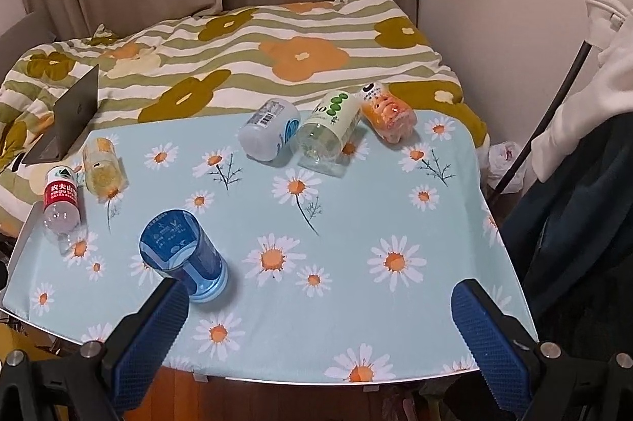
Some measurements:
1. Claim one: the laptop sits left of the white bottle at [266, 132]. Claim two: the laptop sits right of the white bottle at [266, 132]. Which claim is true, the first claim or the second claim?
the first claim
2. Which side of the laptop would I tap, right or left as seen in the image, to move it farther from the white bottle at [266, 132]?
right
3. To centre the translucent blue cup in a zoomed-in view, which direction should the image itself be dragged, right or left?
right
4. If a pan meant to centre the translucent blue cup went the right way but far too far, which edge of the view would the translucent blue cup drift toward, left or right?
right
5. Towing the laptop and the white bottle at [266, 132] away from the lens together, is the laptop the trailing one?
no
